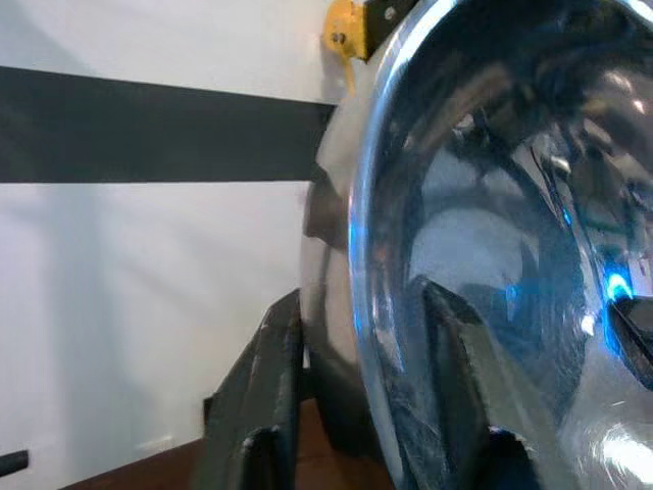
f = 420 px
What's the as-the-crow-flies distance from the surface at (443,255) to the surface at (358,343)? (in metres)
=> 0.068 m.
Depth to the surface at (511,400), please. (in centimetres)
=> 7.2 cm.
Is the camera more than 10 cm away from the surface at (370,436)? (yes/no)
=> No.
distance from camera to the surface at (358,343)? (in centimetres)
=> 7.2 cm.
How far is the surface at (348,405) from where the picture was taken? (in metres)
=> 0.074 m.
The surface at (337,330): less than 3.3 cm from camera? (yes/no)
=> No.
